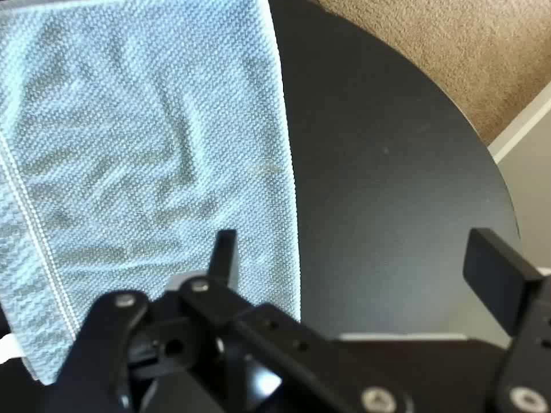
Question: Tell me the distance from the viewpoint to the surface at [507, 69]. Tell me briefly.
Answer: The scene depth at the surface at [507, 69] is 55.4 in.

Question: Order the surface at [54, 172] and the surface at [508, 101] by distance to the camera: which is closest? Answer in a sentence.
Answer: Weighing the surface at [54, 172] against the surface at [508, 101] for camera distance, the nearer is the surface at [54, 172].

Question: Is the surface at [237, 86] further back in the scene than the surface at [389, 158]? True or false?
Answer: false

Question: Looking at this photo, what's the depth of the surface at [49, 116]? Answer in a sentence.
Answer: From where the picture was taken, the surface at [49, 116] is about 15.8 in away.

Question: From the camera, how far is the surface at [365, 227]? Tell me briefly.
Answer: The surface at [365, 227] sits 20.4 in from the camera.

